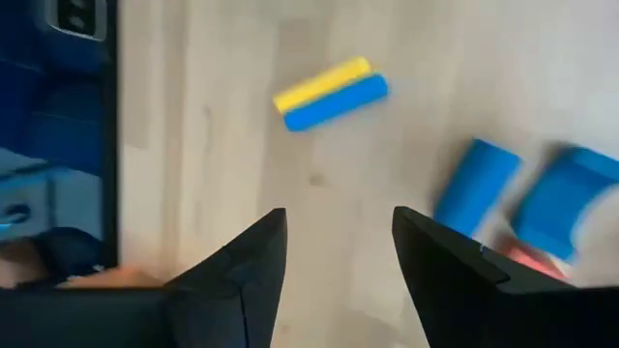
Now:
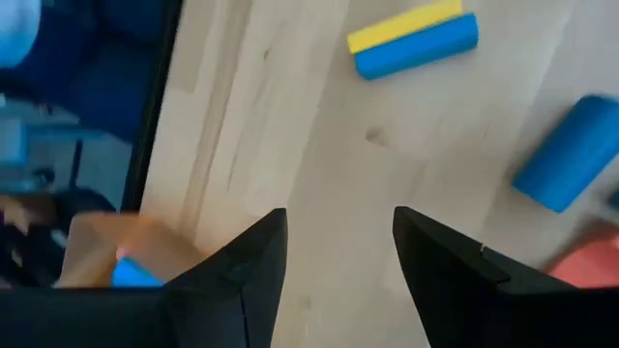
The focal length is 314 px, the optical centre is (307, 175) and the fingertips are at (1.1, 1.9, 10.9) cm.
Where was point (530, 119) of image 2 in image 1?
[440, 158]
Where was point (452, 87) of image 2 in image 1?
[373, 133]
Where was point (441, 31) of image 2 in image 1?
[355, 90]
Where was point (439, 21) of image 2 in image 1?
[353, 81]
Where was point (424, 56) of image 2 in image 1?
[344, 110]
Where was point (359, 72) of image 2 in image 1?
[289, 128]
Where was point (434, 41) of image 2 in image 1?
[349, 100]
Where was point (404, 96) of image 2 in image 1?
[335, 143]
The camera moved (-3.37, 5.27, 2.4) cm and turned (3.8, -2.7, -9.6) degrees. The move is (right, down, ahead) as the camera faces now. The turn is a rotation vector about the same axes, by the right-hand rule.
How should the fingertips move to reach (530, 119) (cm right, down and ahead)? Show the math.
In image 1: (440, 158)
Lens distortion: small
Without the rotation = (440, 158) rotated by (-3.8, 2.7, 9.6) degrees = (457, 203)
Disparity in y = 203 - 119 = 84 px
Pixels from centre = 203 - 175 = 28 px
Depth = (focal length · move down - pixels from centre · move ahead) / disparity = (314 · 5.27 - 28 · 2.4) / 84 = (1654.78 - 67.2) / 84 = 1587.58 / 84 = 18.9 cm
Right of the camera ≈ 13.7 cm
Down from the camera ≈ -3.4 cm
Offset = (right, down, depth) - fingertips = (13.7, -3.4, 18.9) - (1.1, 1.9, 10.9) = (12.6, -5.3, 8.0) cm
Would the fingertips close on that exact spot? no
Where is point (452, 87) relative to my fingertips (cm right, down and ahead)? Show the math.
In image 1: (373, 133)
Lens distortion: small
Without the rotation = (373, 133) rotated by (-3.8, 2.7, 9.6) degrees = (393, 166)
Disparity in y = 166 - 87 = 79 px
Pixels from centre = 166 - 175 = -9 px
Depth = (focal length · move down - pixels from centre · move ahead) / disparity = (314 · 5.27 - (-9) · 2.4) / 79 = (1654.78 - (-21.6)) / 79 = 1676.38 / 79 = 21.2 cm
Right of the camera = (x - centre x) · depth / focal length = (452 - 307) · 21.2 / 314 = 9.8 cm
Down from the camera = (y - centre y) · depth / focal length = (87 - 175) · 21.2 / 314 = -5.9 cm
Offset = (right, down, depth) - fingertips = (9.8, -5.9, 21.2) - (1.1, 1.9, 10.9) = (8.7, -7.8, 10.3) cm
Would the fingertips close on that exact spot? no
